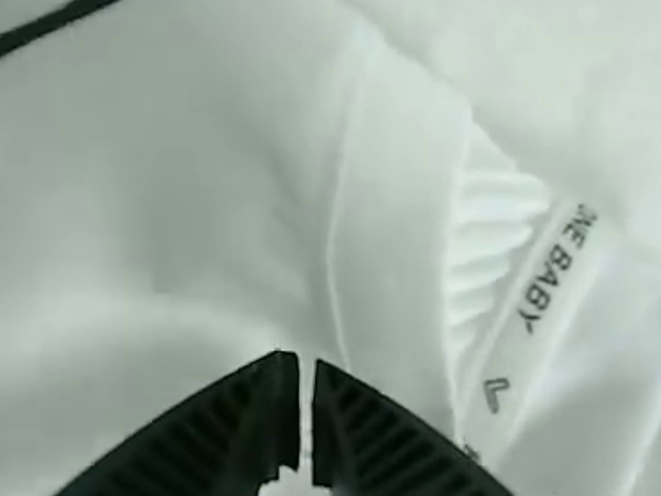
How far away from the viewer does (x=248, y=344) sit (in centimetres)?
14.7

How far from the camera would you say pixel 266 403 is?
11.9 centimetres

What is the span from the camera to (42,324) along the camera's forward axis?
0.144m

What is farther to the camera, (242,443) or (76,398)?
(76,398)

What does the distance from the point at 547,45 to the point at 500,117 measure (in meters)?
0.014

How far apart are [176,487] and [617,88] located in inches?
3.94

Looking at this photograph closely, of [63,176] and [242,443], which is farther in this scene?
[63,176]

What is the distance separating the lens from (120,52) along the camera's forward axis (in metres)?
0.136

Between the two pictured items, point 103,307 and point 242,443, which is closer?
point 242,443

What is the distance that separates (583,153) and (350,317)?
0.167 ft

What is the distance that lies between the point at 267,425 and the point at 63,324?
4.8cm

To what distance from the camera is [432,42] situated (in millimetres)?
139

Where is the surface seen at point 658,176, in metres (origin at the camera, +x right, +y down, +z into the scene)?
(0.059, -0.013, 0.146)

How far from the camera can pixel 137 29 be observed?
13.6 cm

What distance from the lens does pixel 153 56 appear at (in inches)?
5.38

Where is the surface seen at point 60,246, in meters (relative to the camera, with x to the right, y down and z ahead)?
(-0.047, 0.000, 0.142)

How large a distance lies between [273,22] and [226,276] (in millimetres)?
45

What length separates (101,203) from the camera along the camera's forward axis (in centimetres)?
14.1

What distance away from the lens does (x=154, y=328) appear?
146mm

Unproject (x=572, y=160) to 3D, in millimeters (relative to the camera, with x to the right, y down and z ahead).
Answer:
(43, -16, 144)

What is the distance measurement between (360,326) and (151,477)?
0.051m
